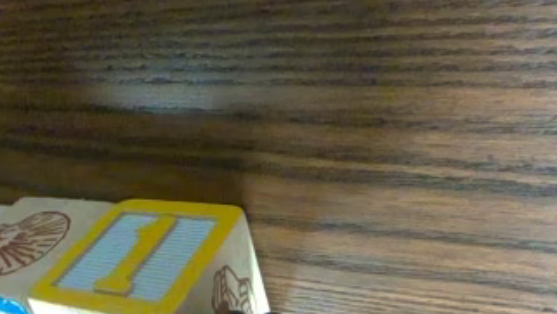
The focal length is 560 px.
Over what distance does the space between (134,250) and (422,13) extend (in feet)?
0.205

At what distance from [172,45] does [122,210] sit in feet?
0.121

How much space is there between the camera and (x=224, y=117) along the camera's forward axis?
98 mm

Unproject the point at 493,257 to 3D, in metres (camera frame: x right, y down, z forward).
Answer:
(0.035, 0.016, 0.094)

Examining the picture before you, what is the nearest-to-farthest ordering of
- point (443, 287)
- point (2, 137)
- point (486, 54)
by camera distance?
point (486, 54), point (443, 287), point (2, 137)

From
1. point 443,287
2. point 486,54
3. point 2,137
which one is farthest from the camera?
point 2,137

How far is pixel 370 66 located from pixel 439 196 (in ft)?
0.079

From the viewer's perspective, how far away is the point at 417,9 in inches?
3.05

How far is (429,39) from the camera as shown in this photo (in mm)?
79

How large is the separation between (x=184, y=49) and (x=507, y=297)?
0.068m

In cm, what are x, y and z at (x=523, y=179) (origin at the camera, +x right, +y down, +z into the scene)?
(3.6, 0.3, 8.5)

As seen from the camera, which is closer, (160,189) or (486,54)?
(486,54)

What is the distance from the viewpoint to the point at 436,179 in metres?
0.090

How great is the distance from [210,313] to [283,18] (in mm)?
50

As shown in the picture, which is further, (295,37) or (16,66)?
(16,66)

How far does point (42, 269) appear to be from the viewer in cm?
10.1

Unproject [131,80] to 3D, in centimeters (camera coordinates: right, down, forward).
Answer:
(-2.7, -1.4, 10.2)

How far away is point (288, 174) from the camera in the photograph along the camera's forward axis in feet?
0.327

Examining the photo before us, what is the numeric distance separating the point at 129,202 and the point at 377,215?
0.050m

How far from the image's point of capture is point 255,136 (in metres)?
0.098

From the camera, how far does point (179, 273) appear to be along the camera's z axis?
93mm

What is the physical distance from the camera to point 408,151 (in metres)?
0.089
